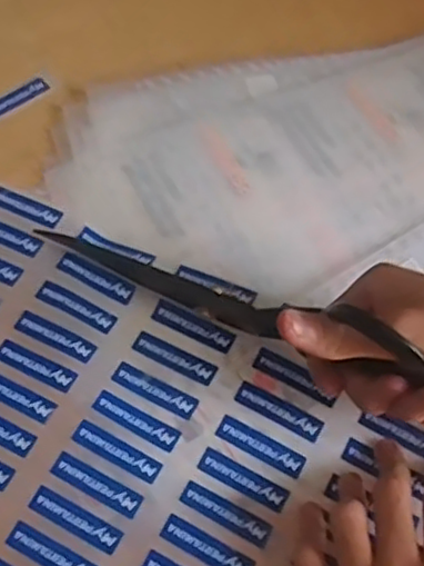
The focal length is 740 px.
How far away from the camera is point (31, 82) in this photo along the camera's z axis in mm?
526

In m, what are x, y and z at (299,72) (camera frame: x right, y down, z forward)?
(0.060, -0.144, 0.534)

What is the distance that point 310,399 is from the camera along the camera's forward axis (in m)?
0.409

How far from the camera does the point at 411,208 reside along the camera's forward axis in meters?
0.477

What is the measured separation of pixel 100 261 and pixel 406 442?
20.3 centimetres

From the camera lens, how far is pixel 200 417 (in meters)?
0.398

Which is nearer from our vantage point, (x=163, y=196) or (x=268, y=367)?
(x=268, y=367)

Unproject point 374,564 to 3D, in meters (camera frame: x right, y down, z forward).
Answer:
(0.075, 0.129, 0.334)

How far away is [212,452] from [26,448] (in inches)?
3.92

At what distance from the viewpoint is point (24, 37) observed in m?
0.546

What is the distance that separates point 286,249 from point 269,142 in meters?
0.082

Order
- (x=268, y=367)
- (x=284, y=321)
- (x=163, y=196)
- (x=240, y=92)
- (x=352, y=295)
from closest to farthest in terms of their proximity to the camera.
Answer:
(x=284, y=321) < (x=352, y=295) < (x=268, y=367) < (x=163, y=196) < (x=240, y=92)

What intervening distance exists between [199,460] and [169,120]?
233 mm

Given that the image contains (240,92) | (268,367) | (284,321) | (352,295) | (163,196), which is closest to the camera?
(284,321)

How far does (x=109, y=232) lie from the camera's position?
45.4 centimetres

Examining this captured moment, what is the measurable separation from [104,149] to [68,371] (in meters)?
0.163

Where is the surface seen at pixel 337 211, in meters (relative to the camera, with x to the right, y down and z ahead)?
(0.078, -0.043, 0.473)

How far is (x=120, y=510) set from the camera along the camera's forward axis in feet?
1.209

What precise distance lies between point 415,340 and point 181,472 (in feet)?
0.461

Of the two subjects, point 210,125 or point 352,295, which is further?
point 210,125

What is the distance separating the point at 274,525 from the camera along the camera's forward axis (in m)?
0.376

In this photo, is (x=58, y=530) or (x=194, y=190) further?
(x=194, y=190)

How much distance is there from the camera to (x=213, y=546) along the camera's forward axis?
1.203ft
